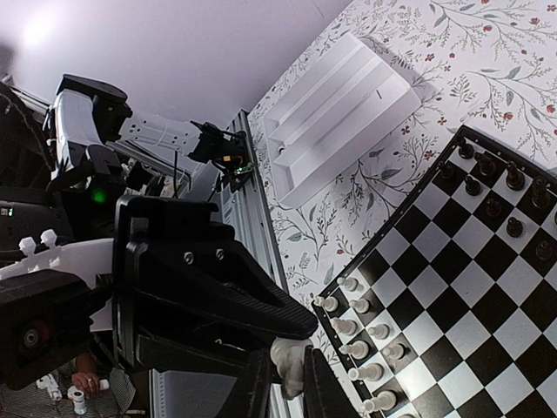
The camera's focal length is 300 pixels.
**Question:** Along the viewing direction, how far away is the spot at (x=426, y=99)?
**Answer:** 351 millimeters.

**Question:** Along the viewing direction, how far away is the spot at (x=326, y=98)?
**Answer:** 528 millimeters.

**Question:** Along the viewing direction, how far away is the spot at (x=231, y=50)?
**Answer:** 726 millimeters.

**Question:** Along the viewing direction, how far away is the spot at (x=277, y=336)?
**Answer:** 109 millimeters.

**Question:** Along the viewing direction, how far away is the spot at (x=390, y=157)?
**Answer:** 370 millimeters.

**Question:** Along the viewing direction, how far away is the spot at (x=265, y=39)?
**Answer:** 723 millimeters.

